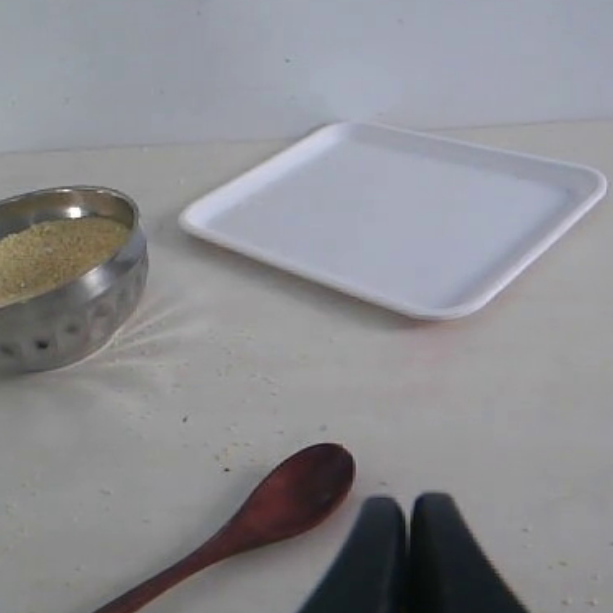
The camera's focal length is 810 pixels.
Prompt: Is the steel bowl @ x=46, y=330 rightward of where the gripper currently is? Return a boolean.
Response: False

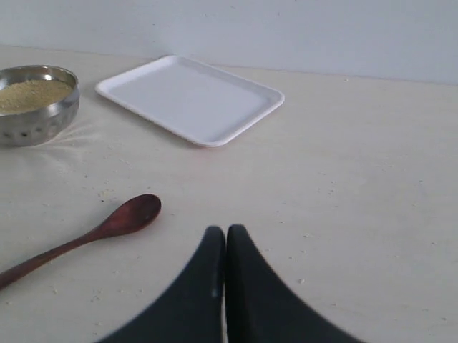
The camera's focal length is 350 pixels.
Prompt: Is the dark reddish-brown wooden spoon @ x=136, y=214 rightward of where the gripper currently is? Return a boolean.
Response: False

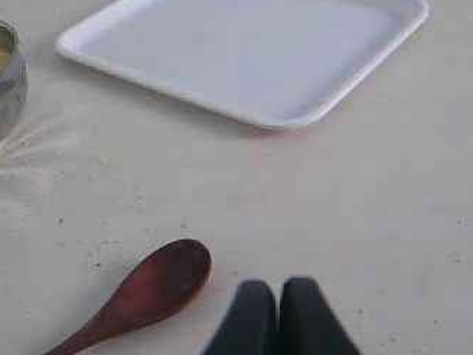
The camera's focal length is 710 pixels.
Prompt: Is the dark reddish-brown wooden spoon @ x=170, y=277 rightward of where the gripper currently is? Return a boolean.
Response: False

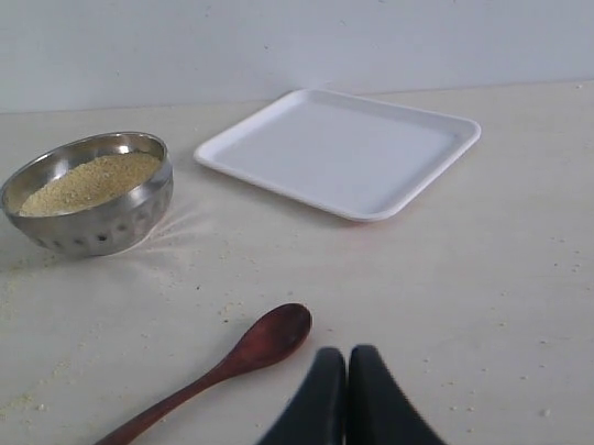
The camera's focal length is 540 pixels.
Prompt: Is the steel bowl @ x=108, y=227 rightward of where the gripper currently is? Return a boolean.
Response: False

